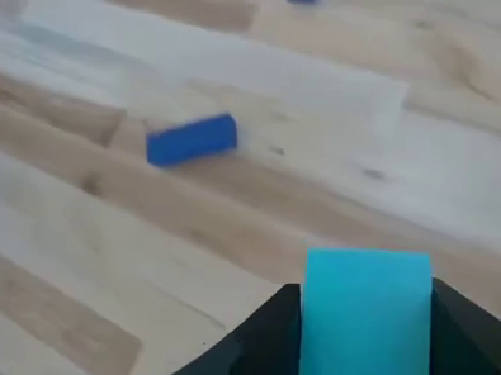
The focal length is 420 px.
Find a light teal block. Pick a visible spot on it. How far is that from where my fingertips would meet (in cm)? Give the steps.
Where the fingertips would meet: pixel (353, 300), depth ≈ 10.9 cm
Light teal block: pixel (367, 285), depth ≈ 9.5 cm
Forward = object depth − fingertip depth = 9.5 − 10.9 = -1.4 cm
Right of the fingertips ≈ 0.2 cm
Down from the fingertips ≈ -0.6 cm
Total distance = √(forward² + right² + down²) = √((-1.4)² + 0.2² + (-0.6)²) = 1.5 cm
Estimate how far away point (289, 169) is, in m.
0.319
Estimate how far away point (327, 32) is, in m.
0.329
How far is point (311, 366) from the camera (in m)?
0.094
